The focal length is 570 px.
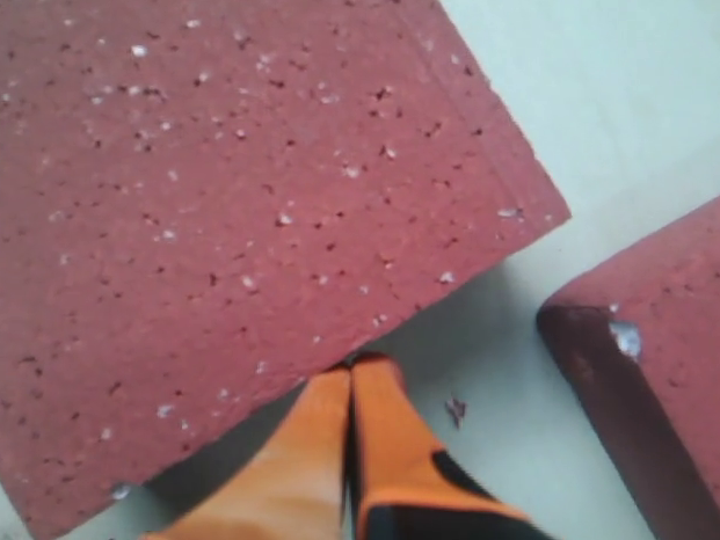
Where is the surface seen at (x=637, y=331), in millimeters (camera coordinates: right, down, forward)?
(55, 12, 116)

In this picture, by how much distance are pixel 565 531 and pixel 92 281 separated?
5.38 inches

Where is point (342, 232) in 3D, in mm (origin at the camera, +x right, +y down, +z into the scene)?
(-3, -7, 111)

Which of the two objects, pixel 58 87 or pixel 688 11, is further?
pixel 688 11

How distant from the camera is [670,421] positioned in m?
0.117

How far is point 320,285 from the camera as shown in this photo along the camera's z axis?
11.0 cm

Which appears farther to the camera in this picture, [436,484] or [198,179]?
[198,179]

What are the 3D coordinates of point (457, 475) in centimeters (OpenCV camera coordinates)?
(1.3, 2.7, 7.7)

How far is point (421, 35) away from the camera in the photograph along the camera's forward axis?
111 millimetres

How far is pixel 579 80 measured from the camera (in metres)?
0.167

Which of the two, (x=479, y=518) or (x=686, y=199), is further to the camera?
(x=686, y=199)

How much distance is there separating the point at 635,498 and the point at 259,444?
10.4cm

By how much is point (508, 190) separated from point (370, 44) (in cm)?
3.9

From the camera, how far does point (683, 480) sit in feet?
0.414

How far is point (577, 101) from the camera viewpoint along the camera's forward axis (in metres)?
0.166

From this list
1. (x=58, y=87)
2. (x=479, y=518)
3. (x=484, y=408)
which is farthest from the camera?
(x=484, y=408)

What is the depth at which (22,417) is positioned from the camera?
0.109m

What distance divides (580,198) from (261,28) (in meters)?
0.103

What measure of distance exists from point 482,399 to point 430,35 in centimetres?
9.7

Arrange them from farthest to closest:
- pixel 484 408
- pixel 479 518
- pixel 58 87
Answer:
pixel 484 408, pixel 58 87, pixel 479 518

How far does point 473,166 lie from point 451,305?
5.8 centimetres

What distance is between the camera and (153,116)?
10.9cm

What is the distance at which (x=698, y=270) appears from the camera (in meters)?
0.118
